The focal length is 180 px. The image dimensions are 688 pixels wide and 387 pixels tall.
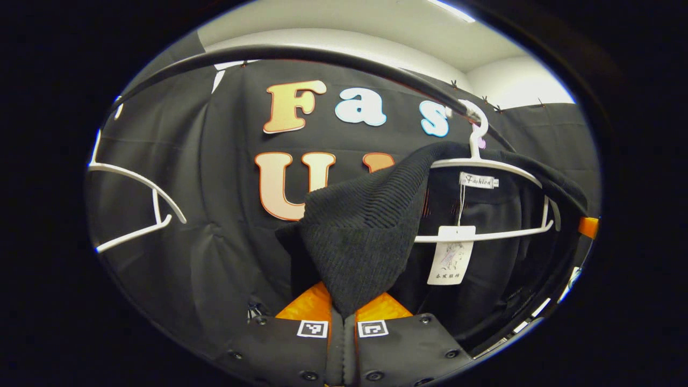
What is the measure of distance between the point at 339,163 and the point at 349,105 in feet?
1.094

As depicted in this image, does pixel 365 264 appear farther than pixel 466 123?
No

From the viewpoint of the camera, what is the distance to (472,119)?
149 millimetres

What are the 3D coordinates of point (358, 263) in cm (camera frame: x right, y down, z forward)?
(0.9, 4.9, 10.3)

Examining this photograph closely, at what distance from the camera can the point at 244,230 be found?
714 mm

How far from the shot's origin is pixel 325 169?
0.683 m

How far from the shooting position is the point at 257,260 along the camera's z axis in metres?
0.753

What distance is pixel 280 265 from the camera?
29.27 inches

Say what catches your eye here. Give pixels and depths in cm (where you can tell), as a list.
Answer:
- paper tag [450, 255]: 17.0 cm
- dark rail [322, 54]
- white hanger [480, 162]

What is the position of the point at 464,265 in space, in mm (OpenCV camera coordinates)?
(152, 100, 162)

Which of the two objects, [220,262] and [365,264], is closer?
[365,264]

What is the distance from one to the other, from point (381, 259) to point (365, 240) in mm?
19

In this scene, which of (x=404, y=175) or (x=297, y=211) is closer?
(x=404, y=175)

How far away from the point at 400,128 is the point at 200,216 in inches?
40.22

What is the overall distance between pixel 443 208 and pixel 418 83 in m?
0.152

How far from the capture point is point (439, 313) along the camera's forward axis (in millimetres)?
168

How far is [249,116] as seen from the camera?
0.617m

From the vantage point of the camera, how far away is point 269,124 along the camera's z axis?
2.082 feet
